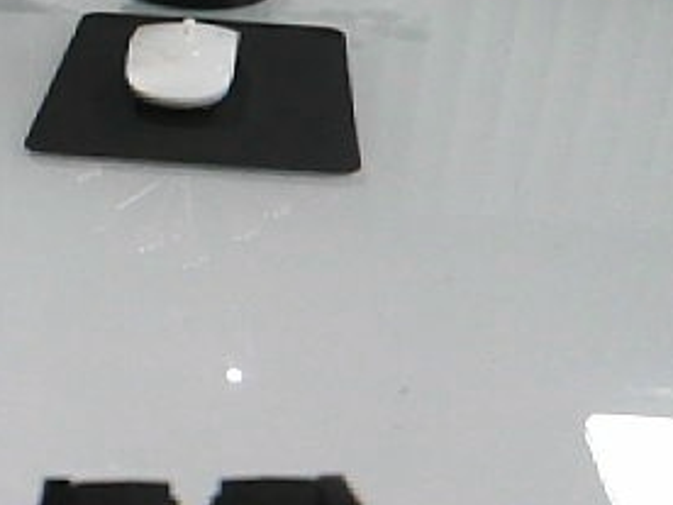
Q: distance between pixel [154, 352] and pixel [257, 320] (centimeters)? Roughly is fine. Don't use digits. five centimetres
How far away from the viewer does pixel [154, 352] sit (centimeters)? Roughly is fine. Don't use digits. forty-three centimetres
Which would the camera see as farther away: pixel [284, 447] or pixel [644, 291]? pixel [644, 291]
Is pixel [669, 462] nearer to the camera than pixel [130, 235], or the other way round? pixel [669, 462]
Can you tell me whether pixel [257, 320] or pixel [142, 459] is closer to the camera? pixel [142, 459]
distance pixel [142, 459] and pixel [284, 447]
Give it in centimeters. Roughly is fine. Don't use digits. five centimetres
Between pixel [130, 235] and pixel [644, 291], how far is it (centimeters)? Roughly is fine. Don't use digits. twenty-one centimetres
